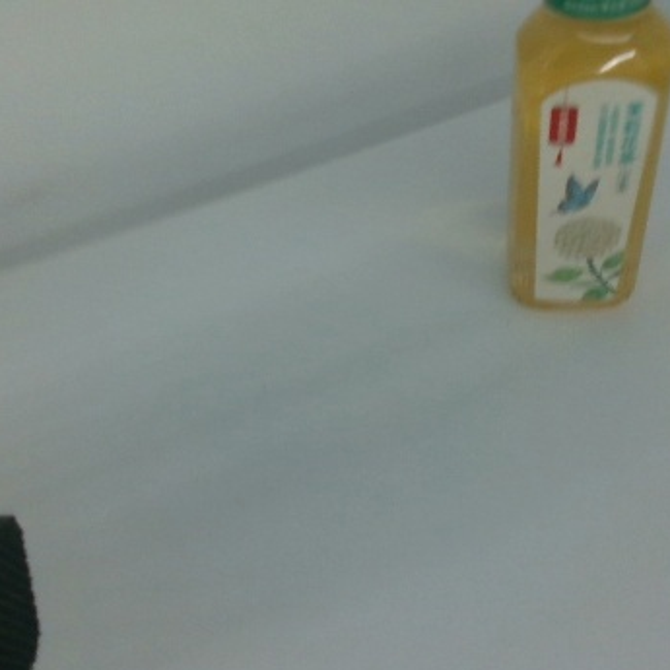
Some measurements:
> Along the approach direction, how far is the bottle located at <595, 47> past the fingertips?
24.7 cm.
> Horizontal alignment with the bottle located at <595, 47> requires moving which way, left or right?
Right.
